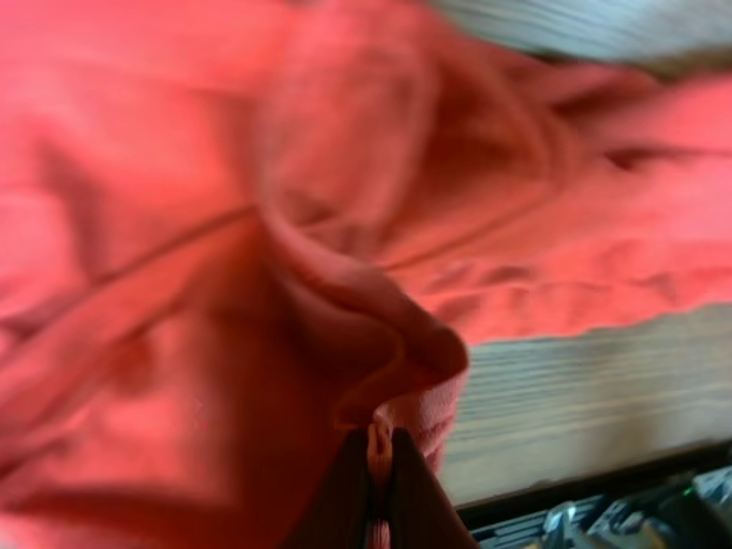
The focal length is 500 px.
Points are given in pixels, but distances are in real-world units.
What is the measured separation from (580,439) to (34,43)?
435 millimetres

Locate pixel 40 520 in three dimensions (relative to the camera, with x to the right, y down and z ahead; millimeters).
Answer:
(-133, 101, 206)

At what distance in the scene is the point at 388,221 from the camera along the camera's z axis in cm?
18.5

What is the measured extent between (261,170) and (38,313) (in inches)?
3.51

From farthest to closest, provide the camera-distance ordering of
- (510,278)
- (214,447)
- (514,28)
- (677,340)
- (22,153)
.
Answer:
1. (677,340)
2. (510,278)
3. (214,447)
4. (514,28)
5. (22,153)

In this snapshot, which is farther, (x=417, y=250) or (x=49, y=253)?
(x=417, y=250)

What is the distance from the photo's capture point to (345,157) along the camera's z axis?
0.565 ft

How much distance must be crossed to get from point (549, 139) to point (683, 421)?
16.45 inches

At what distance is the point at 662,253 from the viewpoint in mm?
259

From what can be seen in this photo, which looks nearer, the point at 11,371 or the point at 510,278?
the point at 11,371

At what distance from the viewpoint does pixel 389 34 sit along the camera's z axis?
15.4 cm

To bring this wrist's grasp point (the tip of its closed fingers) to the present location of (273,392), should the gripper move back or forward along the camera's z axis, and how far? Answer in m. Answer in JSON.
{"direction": "forward", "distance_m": 0.096}

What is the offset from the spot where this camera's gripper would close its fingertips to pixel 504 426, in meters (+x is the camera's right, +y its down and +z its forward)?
(0.096, 0.075, 0.255)

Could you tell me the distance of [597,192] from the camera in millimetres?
203

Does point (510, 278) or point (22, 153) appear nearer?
point (22, 153)

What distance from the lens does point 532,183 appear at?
191mm

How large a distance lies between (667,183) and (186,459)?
235 millimetres

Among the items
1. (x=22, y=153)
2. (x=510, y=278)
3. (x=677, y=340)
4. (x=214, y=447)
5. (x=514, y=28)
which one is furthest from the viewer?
(x=677, y=340)

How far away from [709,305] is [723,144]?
0.555 feet

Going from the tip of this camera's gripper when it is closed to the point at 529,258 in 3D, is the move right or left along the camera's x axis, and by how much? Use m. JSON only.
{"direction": "right", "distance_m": 0.071}

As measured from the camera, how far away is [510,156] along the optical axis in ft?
0.607

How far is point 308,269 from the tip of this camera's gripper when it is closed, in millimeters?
91

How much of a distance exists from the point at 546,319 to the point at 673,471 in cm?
37.2

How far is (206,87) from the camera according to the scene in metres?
0.149

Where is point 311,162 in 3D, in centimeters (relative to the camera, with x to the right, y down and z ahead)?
(-1.8, -3.8, 17.0)

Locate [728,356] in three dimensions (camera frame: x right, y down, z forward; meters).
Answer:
(0.306, 0.069, 0.403)

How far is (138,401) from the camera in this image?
0.623 ft
